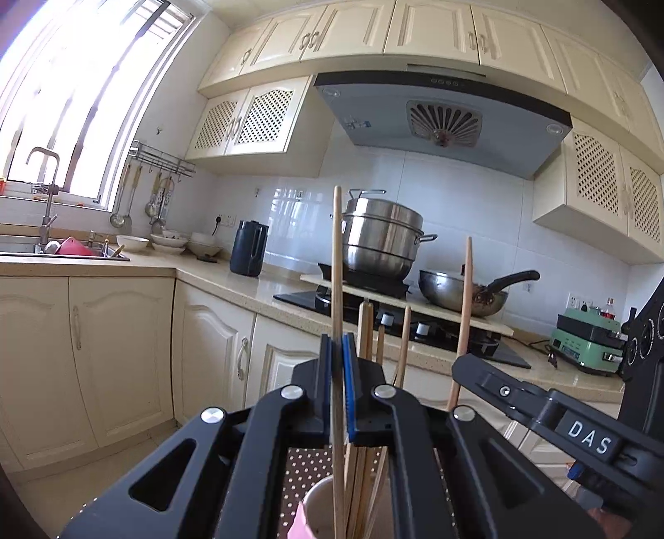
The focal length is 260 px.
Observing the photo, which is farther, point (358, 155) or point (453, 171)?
point (358, 155)

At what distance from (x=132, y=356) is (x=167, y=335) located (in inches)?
6.75

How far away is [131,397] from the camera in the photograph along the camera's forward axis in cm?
64.1

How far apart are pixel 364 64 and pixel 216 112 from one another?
0.866 metres

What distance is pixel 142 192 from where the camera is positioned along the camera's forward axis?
99.3 cm

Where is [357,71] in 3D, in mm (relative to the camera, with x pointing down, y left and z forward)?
(-675, -76, 635)

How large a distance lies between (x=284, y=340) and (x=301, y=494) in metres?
0.455

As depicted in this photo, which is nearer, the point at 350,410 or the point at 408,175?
the point at 350,410

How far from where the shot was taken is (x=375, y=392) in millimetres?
79

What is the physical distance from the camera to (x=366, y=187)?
1130 mm

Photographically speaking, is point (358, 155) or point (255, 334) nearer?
point (255, 334)

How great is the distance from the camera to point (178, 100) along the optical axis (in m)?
0.970

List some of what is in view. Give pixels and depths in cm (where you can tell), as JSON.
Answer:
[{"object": "dark kettle", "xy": [248, 249], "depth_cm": 98.6}, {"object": "pink cup", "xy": [318, 504]}, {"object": "steel steamer pot", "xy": [380, 241], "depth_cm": 74.8}, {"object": "sink", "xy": [19, 246]}, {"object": "kitchen counter", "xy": [233, 282]}, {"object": "upright wooden chopstick", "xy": [337, 249], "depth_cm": 15.3}]

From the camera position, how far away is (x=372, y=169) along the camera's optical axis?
111.7 centimetres

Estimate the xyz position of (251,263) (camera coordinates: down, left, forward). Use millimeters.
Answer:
(-54, 336, 1000)

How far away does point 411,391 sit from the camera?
0.520 m

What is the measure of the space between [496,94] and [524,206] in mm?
575

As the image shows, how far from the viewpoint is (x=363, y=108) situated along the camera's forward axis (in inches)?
31.28
